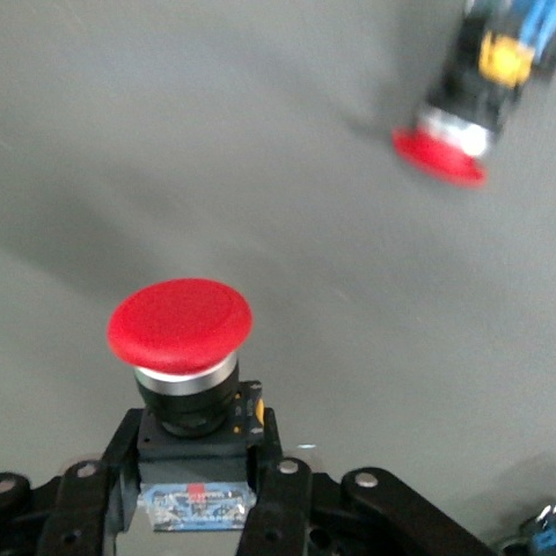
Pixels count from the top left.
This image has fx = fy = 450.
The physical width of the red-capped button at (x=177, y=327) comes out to 4 cm.
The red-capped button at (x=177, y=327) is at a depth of 12 cm.
